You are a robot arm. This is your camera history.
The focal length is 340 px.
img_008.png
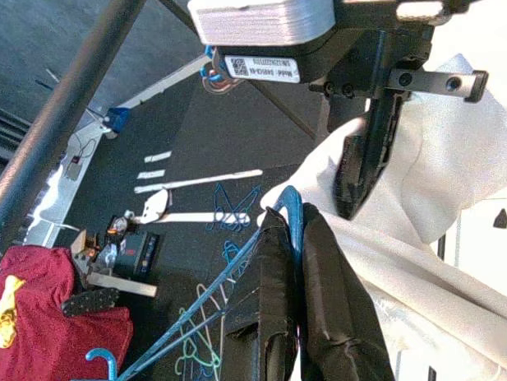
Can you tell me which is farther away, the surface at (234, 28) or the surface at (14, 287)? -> The surface at (14, 287)
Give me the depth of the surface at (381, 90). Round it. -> About 16 cm
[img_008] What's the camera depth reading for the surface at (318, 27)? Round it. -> About 10 cm
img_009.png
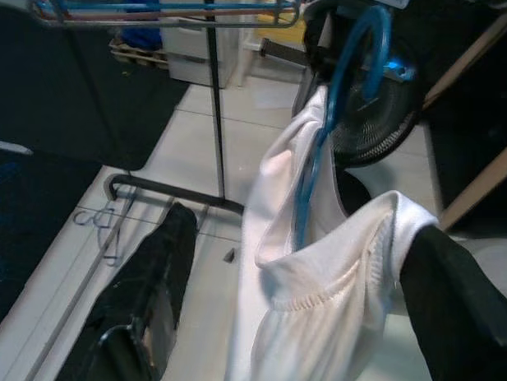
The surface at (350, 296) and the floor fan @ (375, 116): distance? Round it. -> About 90 cm
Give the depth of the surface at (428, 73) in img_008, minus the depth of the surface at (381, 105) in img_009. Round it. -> -76 cm
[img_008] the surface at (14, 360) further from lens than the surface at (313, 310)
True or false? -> True
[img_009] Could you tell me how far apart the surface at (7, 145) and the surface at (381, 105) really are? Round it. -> About 127 cm
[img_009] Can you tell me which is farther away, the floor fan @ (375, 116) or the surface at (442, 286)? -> The floor fan @ (375, 116)
